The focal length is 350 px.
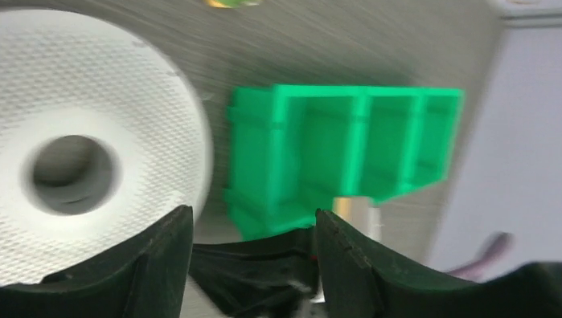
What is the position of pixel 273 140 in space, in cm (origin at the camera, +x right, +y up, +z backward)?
(-0.7, 1.6, -30.7)

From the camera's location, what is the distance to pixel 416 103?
0.450m

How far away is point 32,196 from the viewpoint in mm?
205

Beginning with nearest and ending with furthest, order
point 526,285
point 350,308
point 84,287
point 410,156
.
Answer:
point 526,285
point 84,287
point 350,308
point 410,156

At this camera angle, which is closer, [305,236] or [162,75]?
[162,75]

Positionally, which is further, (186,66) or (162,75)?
(186,66)

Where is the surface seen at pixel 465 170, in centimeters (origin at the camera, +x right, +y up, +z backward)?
(41.8, -2.7, -81.0)

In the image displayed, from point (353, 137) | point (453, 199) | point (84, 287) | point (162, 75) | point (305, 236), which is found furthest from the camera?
point (453, 199)

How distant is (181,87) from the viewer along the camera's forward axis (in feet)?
0.817

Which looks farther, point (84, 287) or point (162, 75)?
point (162, 75)

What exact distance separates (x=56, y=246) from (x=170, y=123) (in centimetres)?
11.3

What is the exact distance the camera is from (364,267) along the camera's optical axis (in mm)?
82

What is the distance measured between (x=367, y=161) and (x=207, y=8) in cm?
30.4

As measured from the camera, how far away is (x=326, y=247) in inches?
4.77

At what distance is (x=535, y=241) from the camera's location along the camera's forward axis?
714mm

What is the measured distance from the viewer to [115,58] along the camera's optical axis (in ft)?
0.702

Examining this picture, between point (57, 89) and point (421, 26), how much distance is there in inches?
20.70

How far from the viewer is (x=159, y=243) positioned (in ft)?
0.319

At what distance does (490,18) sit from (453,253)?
499 mm

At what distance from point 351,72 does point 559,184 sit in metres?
0.527

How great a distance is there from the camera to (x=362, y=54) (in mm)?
479

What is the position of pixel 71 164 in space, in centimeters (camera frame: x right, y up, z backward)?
(-17.0, -0.4, -27.0)

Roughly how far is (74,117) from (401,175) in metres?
0.396
